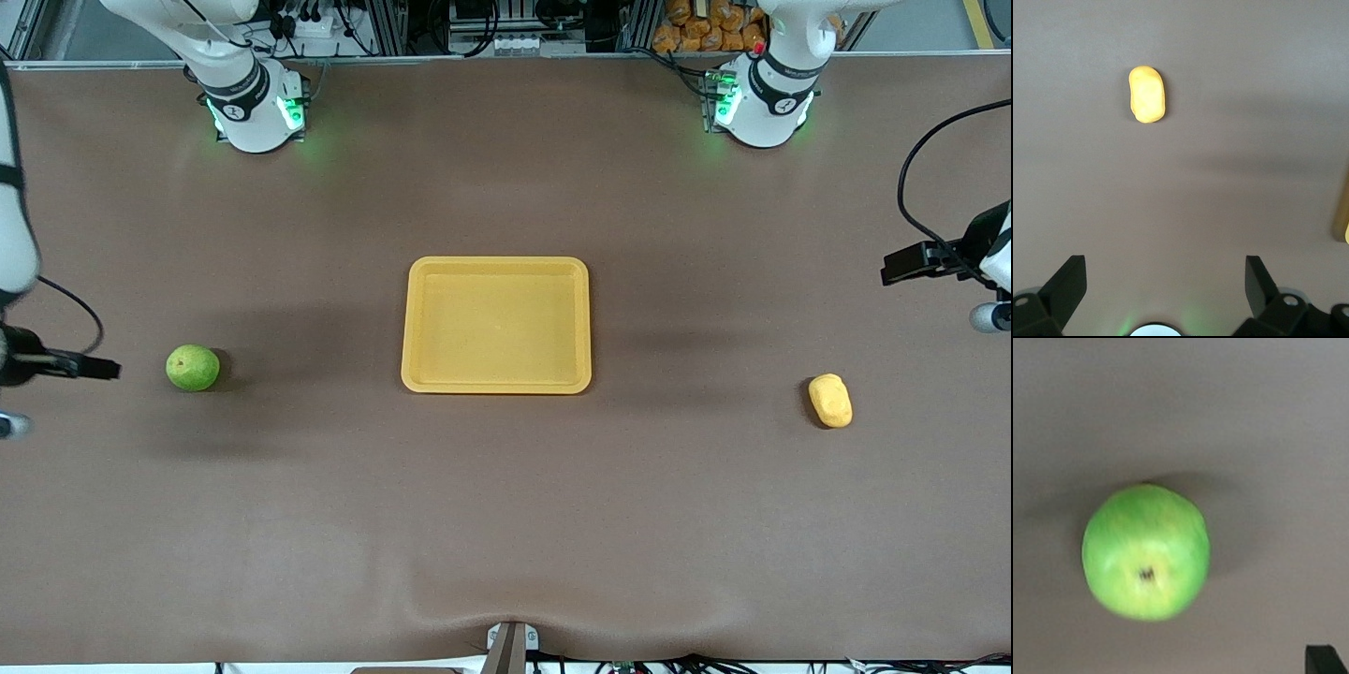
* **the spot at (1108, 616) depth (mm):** 417
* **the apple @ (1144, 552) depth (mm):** 318
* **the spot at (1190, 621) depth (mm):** 418
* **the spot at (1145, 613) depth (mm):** 333
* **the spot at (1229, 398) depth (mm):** 348
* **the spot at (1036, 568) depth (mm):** 401
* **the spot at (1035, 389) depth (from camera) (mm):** 346
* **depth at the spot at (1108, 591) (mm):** 329
